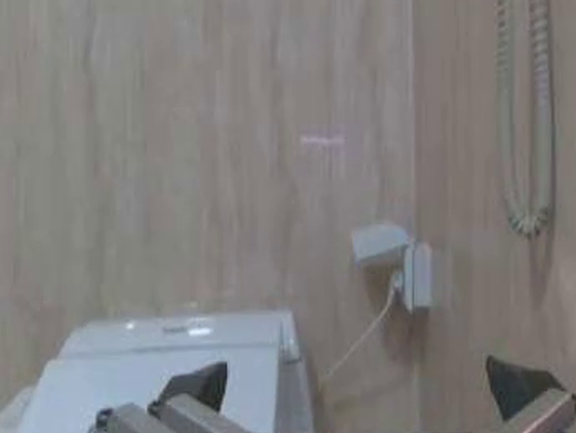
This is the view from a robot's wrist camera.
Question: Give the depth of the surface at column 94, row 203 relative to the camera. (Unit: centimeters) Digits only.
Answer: 106

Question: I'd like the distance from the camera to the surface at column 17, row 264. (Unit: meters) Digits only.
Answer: 1.06

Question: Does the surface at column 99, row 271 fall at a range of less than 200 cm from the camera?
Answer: Yes

